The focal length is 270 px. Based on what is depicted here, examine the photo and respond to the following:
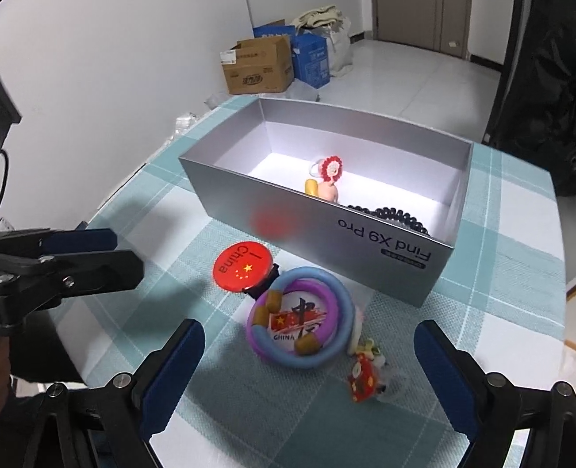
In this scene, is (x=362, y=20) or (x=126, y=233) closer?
(x=126, y=233)

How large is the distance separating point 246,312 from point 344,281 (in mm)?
65

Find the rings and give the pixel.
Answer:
(302, 323)

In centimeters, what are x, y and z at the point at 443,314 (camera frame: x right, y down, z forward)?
(9.4, 4.9, 14.0)

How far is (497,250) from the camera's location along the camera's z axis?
157 millimetres

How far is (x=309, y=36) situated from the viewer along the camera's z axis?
1095mm

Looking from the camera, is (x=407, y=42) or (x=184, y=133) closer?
(x=184, y=133)

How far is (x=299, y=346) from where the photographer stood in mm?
127

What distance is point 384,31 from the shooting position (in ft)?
5.99

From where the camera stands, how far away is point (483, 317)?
0.432 feet

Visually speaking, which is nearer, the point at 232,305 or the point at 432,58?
the point at 232,305

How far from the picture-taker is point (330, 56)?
1240 millimetres

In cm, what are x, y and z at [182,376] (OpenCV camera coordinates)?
(-3.9, 5.0, 8.3)

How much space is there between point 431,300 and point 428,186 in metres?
0.09

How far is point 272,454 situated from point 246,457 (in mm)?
15

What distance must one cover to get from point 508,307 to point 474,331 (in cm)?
3.4

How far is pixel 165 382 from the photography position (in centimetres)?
7.1

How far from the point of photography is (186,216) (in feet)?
0.76
